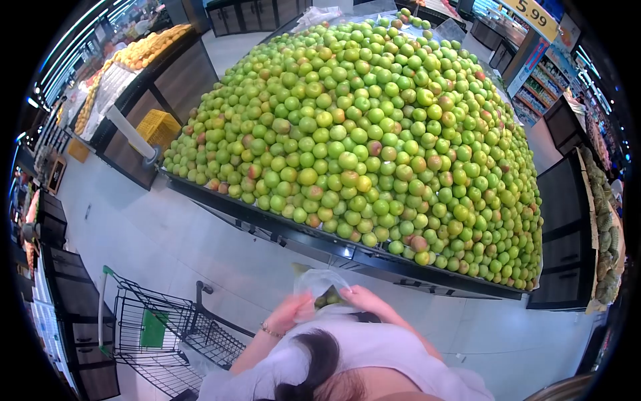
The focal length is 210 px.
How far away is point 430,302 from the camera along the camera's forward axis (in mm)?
1266

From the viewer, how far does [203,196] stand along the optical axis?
2.078ft

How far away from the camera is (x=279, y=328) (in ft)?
1.199

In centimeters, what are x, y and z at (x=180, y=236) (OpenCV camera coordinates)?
(-117.9, 23.5, 138.4)

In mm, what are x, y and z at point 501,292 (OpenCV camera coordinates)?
(609, 292, 460)

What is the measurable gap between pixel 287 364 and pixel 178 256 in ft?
5.443

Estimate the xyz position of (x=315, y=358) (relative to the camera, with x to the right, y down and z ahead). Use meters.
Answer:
(-0.009, 0.168, 0.184)

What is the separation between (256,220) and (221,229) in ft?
2.906

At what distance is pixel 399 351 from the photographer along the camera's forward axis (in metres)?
0.208

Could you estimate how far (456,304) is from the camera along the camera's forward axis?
45.83 inches

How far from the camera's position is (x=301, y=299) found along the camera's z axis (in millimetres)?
385

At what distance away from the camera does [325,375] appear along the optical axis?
163 millimetres

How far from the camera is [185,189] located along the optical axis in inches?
25.71

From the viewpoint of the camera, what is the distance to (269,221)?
24.35 inches

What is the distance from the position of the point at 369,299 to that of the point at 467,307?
1304 millimetres
